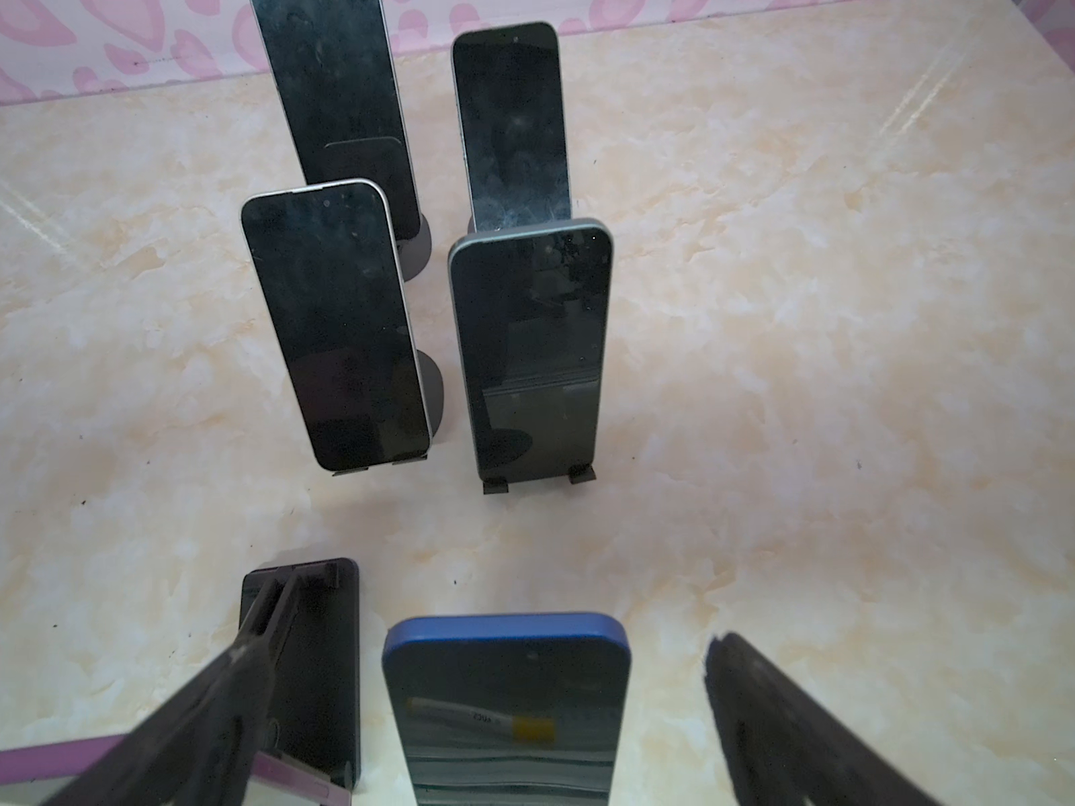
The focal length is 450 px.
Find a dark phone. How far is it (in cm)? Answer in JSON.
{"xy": [325, 40], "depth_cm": 25.8}
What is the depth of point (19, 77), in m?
0.493
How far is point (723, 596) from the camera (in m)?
0.267
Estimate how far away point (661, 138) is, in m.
0.407
